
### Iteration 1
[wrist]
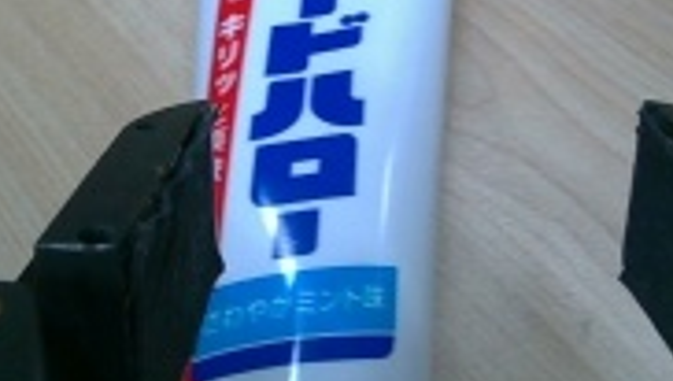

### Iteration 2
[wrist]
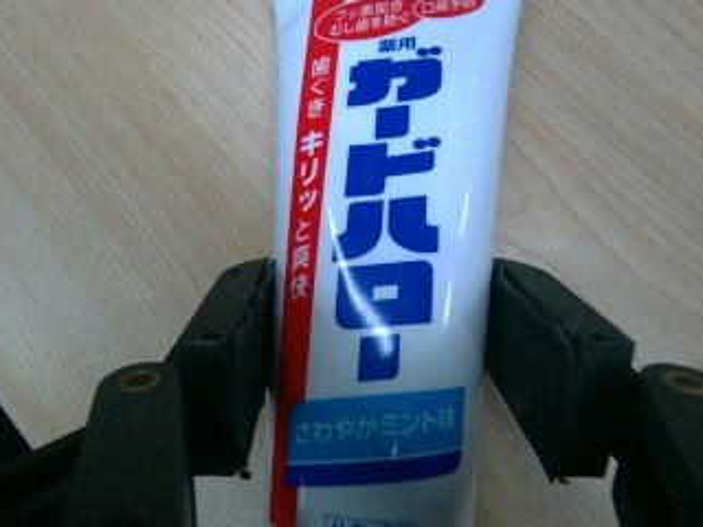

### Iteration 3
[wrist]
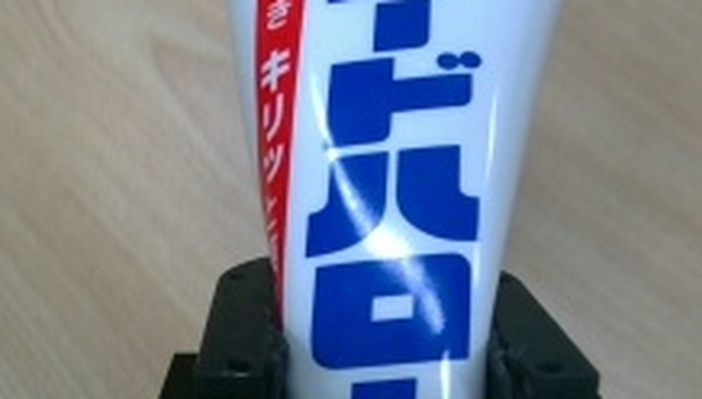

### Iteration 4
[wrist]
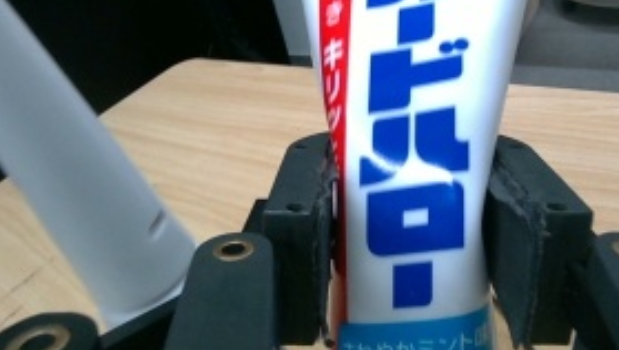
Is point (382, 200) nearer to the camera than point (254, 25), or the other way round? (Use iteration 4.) point (382, 200)
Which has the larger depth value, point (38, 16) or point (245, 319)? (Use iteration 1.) point (38, 16)
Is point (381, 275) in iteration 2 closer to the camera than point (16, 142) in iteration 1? yes
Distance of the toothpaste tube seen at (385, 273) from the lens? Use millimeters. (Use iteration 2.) 89 mm
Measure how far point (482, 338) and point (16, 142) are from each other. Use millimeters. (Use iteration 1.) 108 mm
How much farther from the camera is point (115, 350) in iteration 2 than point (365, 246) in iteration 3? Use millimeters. 39 mm
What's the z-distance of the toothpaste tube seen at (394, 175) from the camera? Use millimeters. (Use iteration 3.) 84 mm
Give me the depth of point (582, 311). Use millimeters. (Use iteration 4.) 66 mm
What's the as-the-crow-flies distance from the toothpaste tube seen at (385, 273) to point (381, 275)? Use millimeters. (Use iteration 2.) 1 mm
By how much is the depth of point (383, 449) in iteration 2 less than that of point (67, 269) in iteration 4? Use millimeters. 249 mm
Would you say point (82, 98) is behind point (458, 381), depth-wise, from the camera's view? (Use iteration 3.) yes
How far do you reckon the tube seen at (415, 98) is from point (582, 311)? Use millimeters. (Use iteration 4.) 43 mm
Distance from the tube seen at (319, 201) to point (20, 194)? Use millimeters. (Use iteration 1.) 78 mm
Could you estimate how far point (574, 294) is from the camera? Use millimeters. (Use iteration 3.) 150 mm
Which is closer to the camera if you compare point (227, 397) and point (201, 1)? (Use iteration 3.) point (227, 397)
